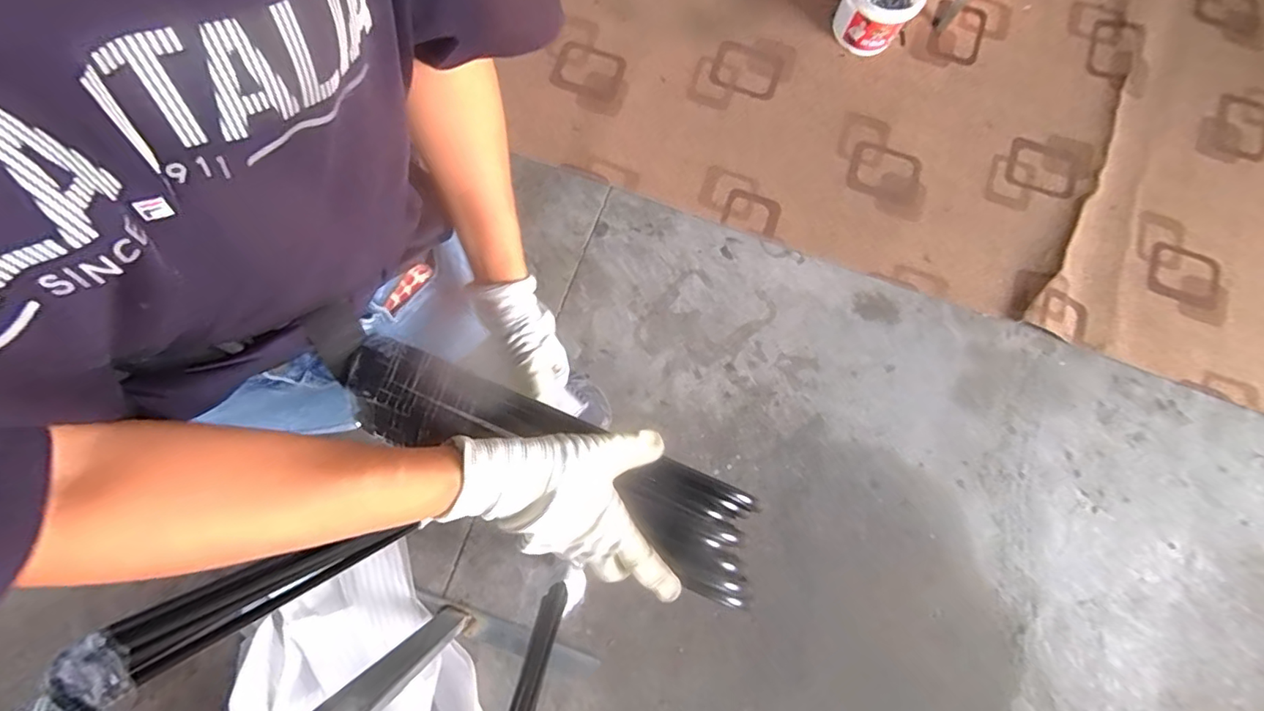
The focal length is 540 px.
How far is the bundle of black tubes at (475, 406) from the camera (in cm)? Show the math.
Edges: (345, 375), (738, 551)
True span ≈ 31.5 cm
Span in the image = √((738 - 345)² + (551 - 375)²) = 431 px
Depth = focal length × true span / span in the image = 540 × 31.5 / 431 = 39.5 cm
